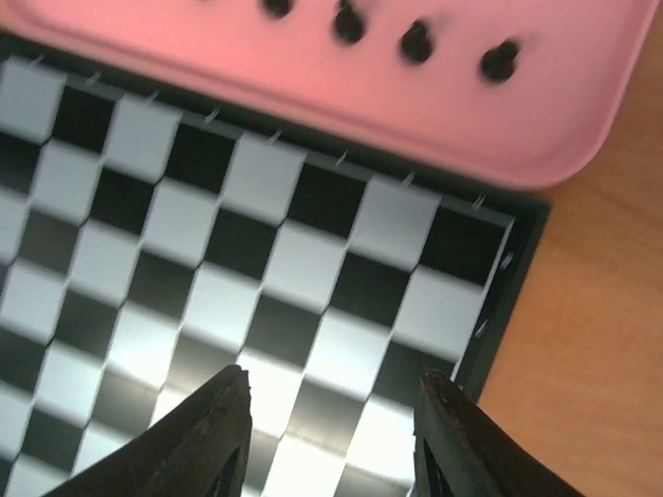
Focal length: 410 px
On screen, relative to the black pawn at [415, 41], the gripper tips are lower.
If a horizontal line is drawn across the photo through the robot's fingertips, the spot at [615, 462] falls below it.
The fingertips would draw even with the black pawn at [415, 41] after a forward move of 13.4 cm.
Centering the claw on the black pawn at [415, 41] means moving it 3.4 cm right and 7.7 cm up.
